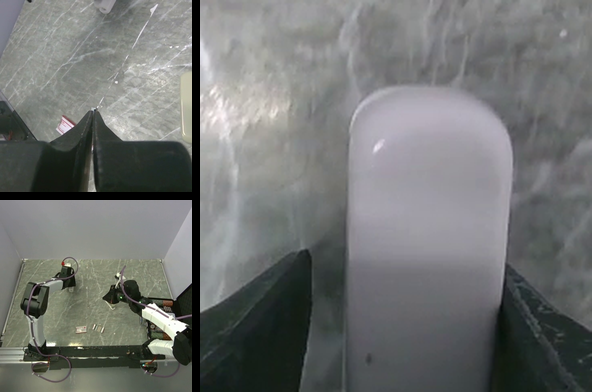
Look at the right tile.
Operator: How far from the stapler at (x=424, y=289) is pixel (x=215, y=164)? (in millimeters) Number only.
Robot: 69
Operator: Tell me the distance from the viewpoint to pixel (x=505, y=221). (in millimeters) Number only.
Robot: 111
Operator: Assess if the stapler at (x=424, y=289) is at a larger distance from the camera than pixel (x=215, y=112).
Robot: No.
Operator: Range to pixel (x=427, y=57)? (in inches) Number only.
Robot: 6.1
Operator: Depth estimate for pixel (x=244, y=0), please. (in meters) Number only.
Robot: 0.151
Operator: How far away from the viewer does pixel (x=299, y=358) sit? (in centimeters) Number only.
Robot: 13.9
